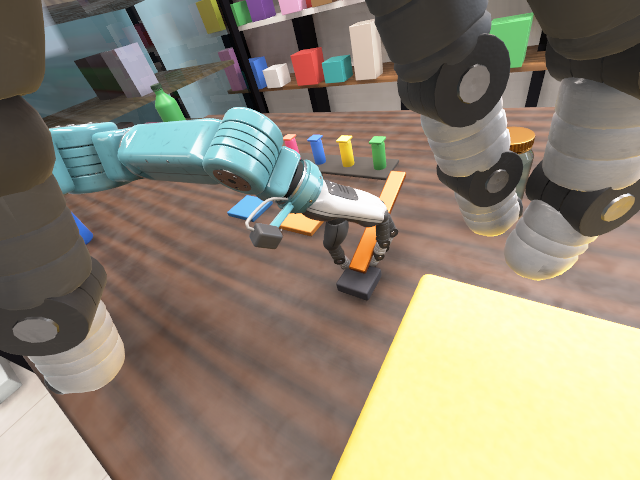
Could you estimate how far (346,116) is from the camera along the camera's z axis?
3.128 ft

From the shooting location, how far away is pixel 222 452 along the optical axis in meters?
0.307

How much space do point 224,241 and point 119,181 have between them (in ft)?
0.723

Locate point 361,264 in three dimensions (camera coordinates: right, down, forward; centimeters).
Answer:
(5.8, 3.4, 40.9)

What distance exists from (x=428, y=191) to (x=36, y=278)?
0.578 metres

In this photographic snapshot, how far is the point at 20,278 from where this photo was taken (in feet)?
0.169

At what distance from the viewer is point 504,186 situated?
0.234ft

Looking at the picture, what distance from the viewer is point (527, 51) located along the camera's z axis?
5.310ft

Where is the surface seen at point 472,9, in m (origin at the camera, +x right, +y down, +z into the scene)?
(0.025, -0.038, 0.048)

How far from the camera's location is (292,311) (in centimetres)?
42.2

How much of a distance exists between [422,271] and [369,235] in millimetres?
92

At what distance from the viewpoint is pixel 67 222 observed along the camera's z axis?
0.185 ft

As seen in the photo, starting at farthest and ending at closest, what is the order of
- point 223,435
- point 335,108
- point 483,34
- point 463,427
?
point 335,108 → point 223,435 → point 463,427 → point 483,34

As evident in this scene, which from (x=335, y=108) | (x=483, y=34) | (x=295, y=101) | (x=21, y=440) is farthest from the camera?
(x=295, y=101)

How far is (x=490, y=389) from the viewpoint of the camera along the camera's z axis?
173mm

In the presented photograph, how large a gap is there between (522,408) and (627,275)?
1.055 feet

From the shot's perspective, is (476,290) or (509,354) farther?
(476,290)

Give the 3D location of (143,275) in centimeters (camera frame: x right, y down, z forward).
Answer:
(-34.1, 6.9, 56.5)

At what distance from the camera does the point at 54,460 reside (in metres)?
1.104

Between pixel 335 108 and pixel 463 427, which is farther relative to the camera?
pixel 335 108

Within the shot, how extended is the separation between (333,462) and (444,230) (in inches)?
13.96

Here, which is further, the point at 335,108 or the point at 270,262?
the point at 335,108

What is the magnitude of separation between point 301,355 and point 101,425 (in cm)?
25.9
